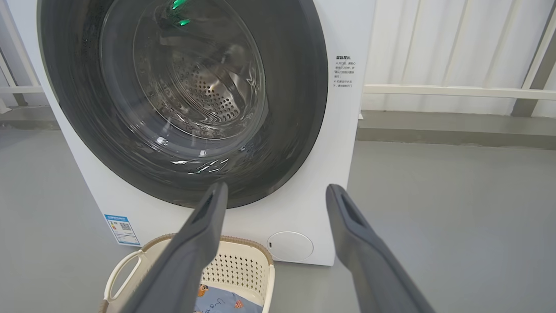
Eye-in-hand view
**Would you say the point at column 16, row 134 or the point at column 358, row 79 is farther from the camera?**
The point at column 16, row 134 is farther.

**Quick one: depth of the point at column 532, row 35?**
That's 96.6 centimetres.

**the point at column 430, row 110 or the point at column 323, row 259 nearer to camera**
The point at column 323, row 259 is in front.

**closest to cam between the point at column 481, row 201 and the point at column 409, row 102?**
Going with the point at column 481, row 201.

